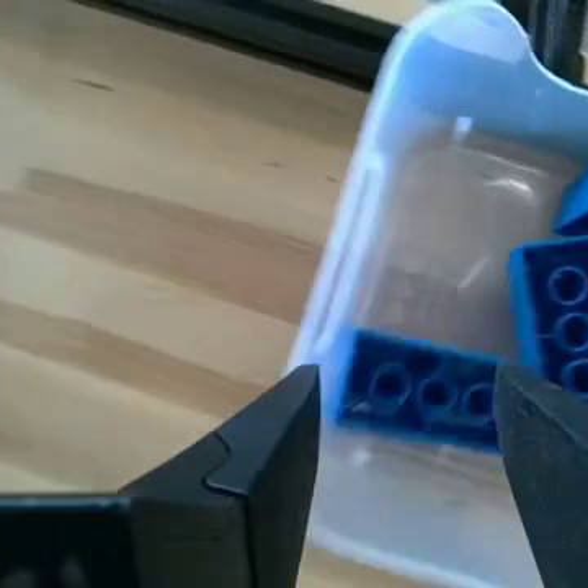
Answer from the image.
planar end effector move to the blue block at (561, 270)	5.7 centimetres right, 0.1 centimetres up
